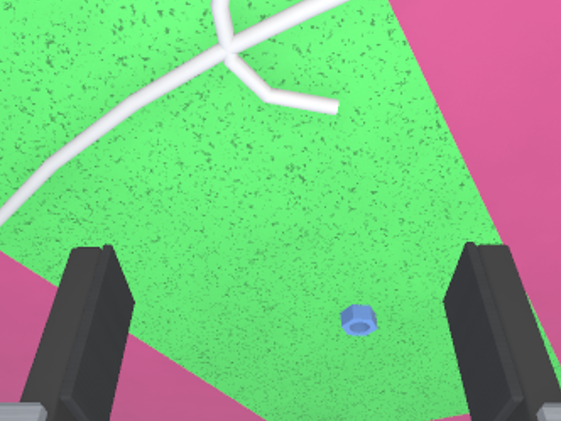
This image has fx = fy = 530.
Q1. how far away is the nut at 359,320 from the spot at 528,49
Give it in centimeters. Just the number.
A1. 17.6

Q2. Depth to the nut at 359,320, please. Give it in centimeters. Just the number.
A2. 31.4

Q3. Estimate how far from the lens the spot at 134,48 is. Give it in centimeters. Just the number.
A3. 19.8

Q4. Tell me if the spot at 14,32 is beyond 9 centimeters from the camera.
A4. Yes.

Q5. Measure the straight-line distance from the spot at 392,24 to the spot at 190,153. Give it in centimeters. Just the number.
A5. 10.0

